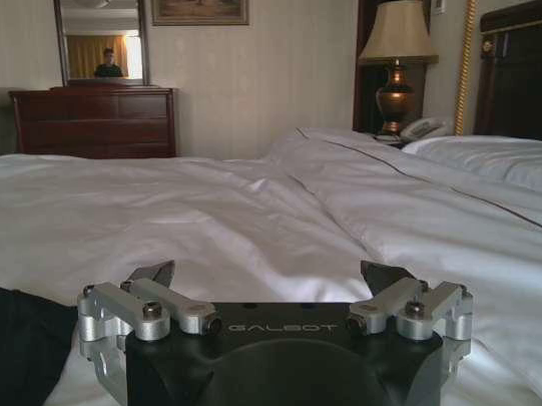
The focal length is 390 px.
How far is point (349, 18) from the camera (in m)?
3.36
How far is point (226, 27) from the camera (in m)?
3.28
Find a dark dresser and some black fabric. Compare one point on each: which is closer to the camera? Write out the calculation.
Dark dresser: at (101, 120), depth: about 290.0 cm
Black fabric: at (1, 345), depth: about 41.8 cm
Compare the depths: 41.8 < 290.0
Closer: black fabric
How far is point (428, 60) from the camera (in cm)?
211.5
